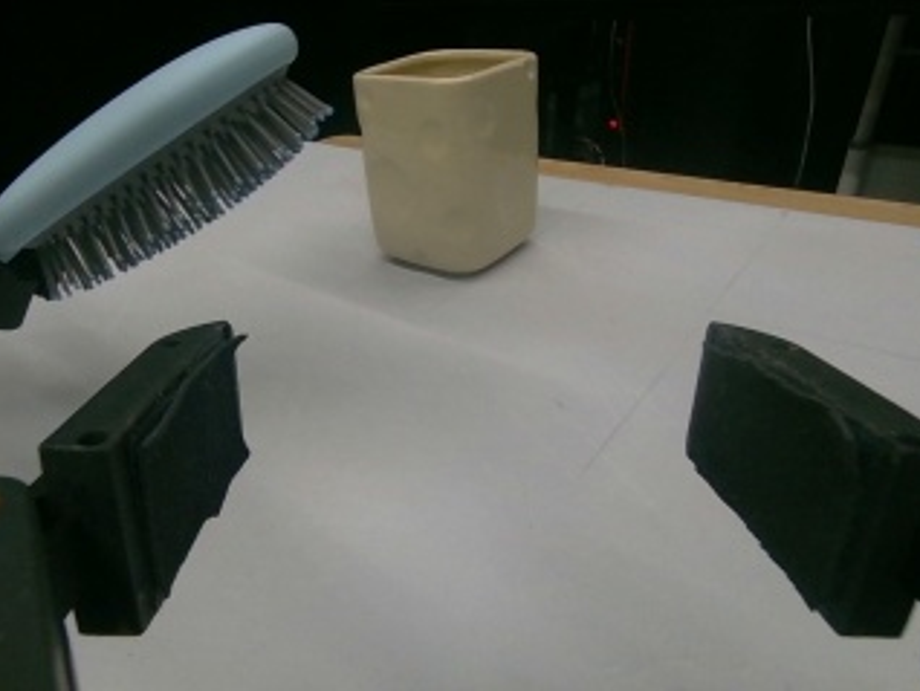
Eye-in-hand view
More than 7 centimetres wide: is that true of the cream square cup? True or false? True
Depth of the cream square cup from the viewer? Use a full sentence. Along the camera's viewing axis, the cream square cup is 30.1 centimetres out.
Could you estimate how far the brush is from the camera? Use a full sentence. The brush lies at roughly 19.7 centimetres from the camera.
